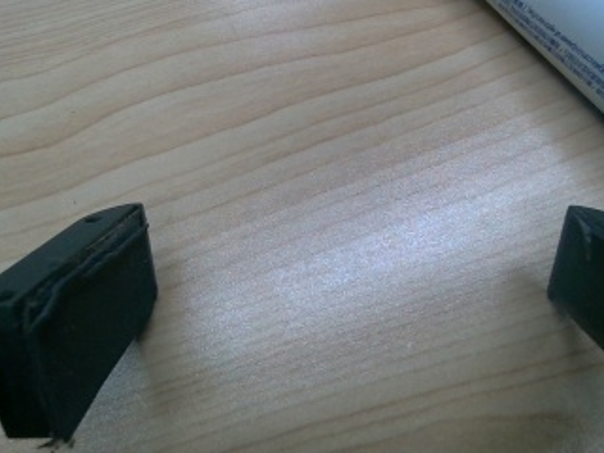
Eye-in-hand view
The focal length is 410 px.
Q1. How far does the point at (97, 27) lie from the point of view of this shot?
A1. 0.134 m.

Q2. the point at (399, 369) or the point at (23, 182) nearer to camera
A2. The point at (399, 369).

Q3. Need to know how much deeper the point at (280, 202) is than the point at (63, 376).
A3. 0.046 m.

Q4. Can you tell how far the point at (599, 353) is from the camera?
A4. 0.091 m.

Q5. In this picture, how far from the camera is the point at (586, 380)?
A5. 0.089 m.

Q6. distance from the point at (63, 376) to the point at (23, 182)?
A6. 0.072 m.

